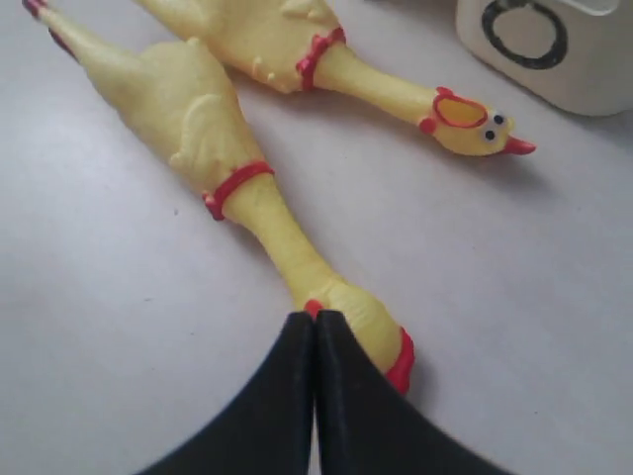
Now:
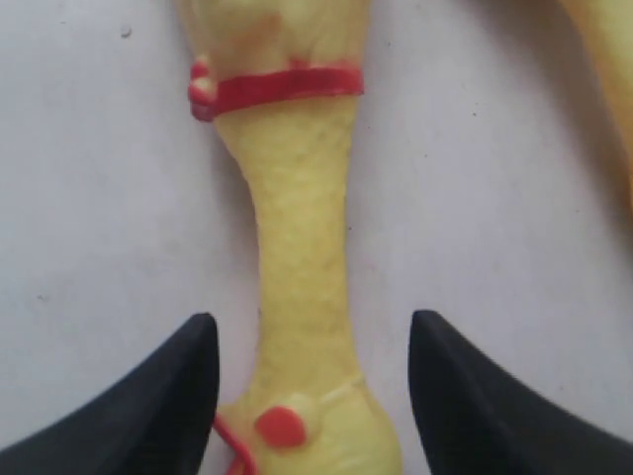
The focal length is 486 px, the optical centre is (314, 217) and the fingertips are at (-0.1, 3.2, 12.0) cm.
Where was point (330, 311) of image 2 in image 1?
[305, 254]
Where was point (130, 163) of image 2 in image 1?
[203, 260]
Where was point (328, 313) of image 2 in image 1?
[305, 255]
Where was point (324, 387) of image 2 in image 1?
[321, 285]
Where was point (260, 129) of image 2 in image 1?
[236, 201]
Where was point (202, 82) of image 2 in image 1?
[208, 199]
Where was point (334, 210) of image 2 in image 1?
[283, 215]
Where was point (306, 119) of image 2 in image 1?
[249, 188]
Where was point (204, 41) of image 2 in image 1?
[201, 185]
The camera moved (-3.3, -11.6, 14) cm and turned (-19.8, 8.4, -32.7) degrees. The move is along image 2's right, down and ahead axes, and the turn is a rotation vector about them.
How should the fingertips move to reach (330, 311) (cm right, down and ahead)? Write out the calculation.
Same point in image 1: (305, 254)
Lens distortion: small
Corrected for the turn = (305, 254) rotated by (19.8, -8.4, 32.7) degrees = (264, 59)
Parallax in y = 59 - 311 = -252 px
Pixels from centre = 59 - 217 = -158 px
Depth = (focal length * move down - pixels from centre * move ahead) / parallax = (486 * (-11.6) - (-158) * 14) / (-252) = (-5637.6 - (-2212)) / (-252) = -3425.6 / (-252) = 13.6 cm
Right of the camera = (x - centre x) * depth / focal length = (330 - 314) * 13.6 / 486 = 0.4 cm
Down from the camera = (y - centre y) * depth / focal length = (311 - 217) * 13.6 / 486 = 2.6 cm
Offset = (right, down, depth) - fingertips = (0.4, 2.6, 13.6) - (-0.1, 3.2, 12.0) = (0.5, -0.6, 1.6) cm
If I closed now, would that point be between the fingertips? no
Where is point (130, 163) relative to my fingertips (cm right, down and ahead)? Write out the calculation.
Same point in image 1: (203, 260)
Lens distortion: small
Corrected for the turn = (203, 260) rotated by (19.8, -8.4, 32.7) degrees = (164, -1)
Parallax in y = -1 - 163 = -164 px
Pixels from centre = -1 - 217 = -218 px
Depth = (focal length * move down - pixels from centre * move ahead) / parallax = (486 * (-11.6) - (-218) * 14) / (-164) = (-5637.6 - (-3052)) / (-164) = -2585.6 / (-164) = 15.8 cm
Right of the camera = (x - centre x) * depth / focal length = (130 - 314) * 15.8 / 486 = -6.0 cm
Down from the camera = (y - centre y) * depth / focal length = (163 - 217) * 15.8 / 486 = -1.8 cm
Offset = (right, down, depth) - fingertips = (-6.0, -1.8, 15.8) - (-0.1, 3.2, 12.0) = (-5.9, -5.0, 3.8) cm
If I closed now, would that point be between the fingertips? no
